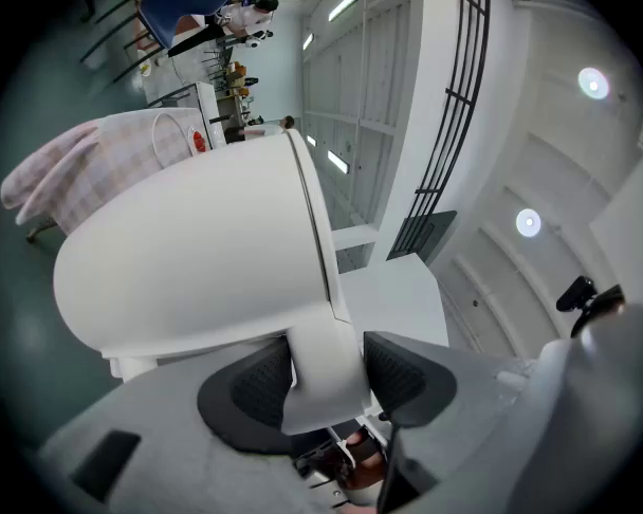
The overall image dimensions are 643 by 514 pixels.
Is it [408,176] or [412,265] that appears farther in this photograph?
[412,265]

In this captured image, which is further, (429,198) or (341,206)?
(341,206)

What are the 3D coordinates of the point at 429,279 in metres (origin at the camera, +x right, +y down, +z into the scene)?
(2.435, 0.511, 3.140)

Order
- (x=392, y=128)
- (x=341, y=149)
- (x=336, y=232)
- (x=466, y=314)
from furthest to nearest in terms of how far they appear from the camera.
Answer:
1. (x=466, y=314)
2. (x=341, y=149)
3. (x=336, y=232)
4. (x=392, y=128)

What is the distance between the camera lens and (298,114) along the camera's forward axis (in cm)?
481.3

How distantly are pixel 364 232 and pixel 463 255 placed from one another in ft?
15.143

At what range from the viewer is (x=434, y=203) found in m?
2.647

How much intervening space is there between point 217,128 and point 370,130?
2.399 metres

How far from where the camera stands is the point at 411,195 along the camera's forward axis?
2153 millimetres

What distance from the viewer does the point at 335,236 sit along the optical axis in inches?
95.86

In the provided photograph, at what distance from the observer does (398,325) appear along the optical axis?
257.0 centimetres

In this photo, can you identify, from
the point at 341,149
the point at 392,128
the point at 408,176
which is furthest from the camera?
the point at 341,149

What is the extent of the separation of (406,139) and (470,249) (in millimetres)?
4870

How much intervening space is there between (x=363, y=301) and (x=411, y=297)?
1.037 metres

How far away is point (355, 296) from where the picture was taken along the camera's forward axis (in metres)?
2.925

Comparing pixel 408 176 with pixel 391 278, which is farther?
pixel 391 278

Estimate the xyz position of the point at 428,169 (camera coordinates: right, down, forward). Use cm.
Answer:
(167.4, -138.8, 203.4)

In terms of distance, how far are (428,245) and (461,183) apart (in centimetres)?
240.4

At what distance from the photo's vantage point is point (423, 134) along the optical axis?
1440 mm

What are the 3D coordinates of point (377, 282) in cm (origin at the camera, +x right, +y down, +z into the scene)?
(112.5, 52.7, 310.0)

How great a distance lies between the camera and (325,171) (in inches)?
202.11

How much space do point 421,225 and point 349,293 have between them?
7.123 feet

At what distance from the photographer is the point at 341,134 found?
130.09 inches
